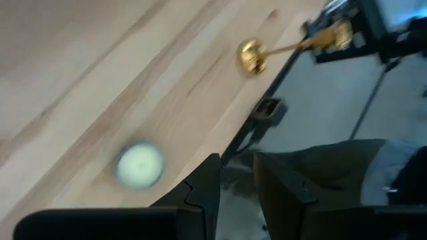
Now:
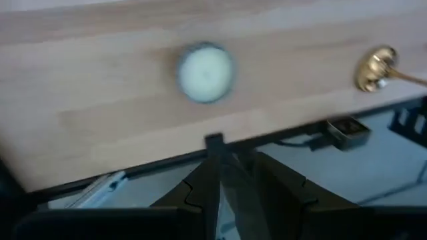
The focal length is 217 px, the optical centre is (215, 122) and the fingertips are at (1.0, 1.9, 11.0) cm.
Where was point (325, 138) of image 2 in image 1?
[260, 126]
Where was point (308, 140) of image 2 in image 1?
[251, 136]
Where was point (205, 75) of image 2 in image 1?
[141, 166]
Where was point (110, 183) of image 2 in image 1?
out of view
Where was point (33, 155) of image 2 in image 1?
out of view
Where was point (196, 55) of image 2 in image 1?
[127, 156]
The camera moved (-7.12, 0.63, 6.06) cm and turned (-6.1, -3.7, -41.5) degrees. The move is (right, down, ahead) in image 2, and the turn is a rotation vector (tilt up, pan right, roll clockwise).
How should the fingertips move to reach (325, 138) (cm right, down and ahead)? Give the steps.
Match in image 1: (260, 126)
Lens distortion: small
With the camera's turn undone = (260, 126) rotated by (6.1, 3.7, 41.5) degrees = (267, 139)
Disparity in x = 267 - 325 = -58 px
Pixels from centre = 267 - 215 = 52 px
Depth = (focal length × move right - pixels from centre × move ahead) / disparity = (217 × (-7.12) - 52 × 6.06) / (-58) = (-1545.04 - 315.12) / (-58) = -1860.16 / (-58) = 32.1 cm
Right of the camera = (x - centre x) × depth / focal length = (325 - 215) × 32.1 / 217 = 16.3 cm
Down from the camera = (y - centre y) × depth / focal length = (138 - 122) × 32.1 / 217 = 2.4 cm
Offset = (right, down, depth) - fingertips = (16.3, 2.4, 32.1) - (1.0, 1.9, 11.0) = (15.3, 0.5, 21.1) cm
Would the fingertips close on that exact spot? no
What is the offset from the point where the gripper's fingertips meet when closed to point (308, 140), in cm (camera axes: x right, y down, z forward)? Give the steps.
Match in image 1: (251, 136)
Lens distortion: small
With the camera's turn undone = (251, 136) rotated by (6.1, 3.7, 41.5) degrees = (254, 140)
Disparity in x = 254 - 308 = -54 px
Pixels from centre = 254 - 215 = 39 px
Depth = (focal length × move right - pixels from centre × move ahead) / disparity = (217 × (-7.12) - 39 × 6.06) / (-54) = (-1545.04 - 236.34) / (-54) = -1781.38 / (-54) = 33.0 cm
Right of the camera ≈ 14.4 cm
Down from the camera ≈ 2.8 cm
Offset = (right, down, depth) - fingertips = (14.4, 2.8, 33.0) - (1.0, 1.9, 11.0) = (13.4, 0.9, 22.0) cm
Would the fingertips close on that exact spot? no
